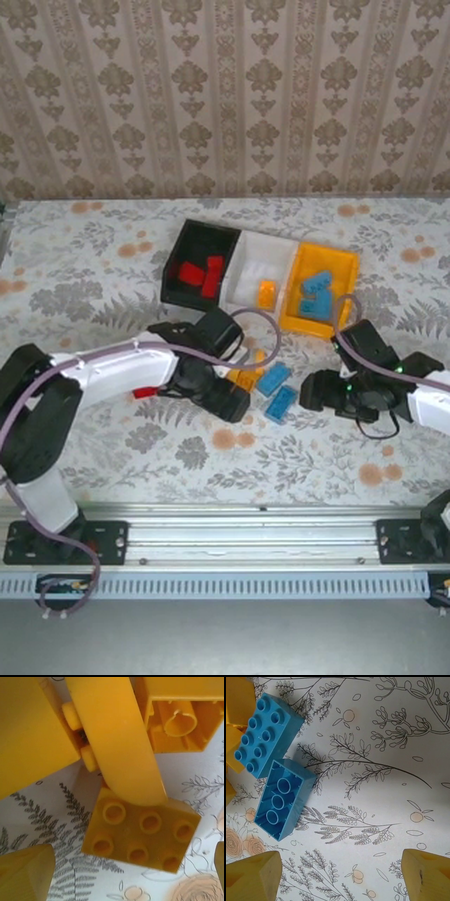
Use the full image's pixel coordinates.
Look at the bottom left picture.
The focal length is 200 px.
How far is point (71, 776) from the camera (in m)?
0.098
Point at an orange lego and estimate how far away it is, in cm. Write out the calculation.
Position in the image: (142, 832)
Edges: (90, 818), (191, 840)
Apparent size = √((191 - 90)² + (840 - 818)²) = 103 px
Physical size ≈ 4.5 cm
Depth = focal length × physical size / apparent size = 200 × 4.5 / 103 = 8.7 cm
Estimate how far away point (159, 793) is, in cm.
7.2
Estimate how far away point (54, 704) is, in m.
0.066
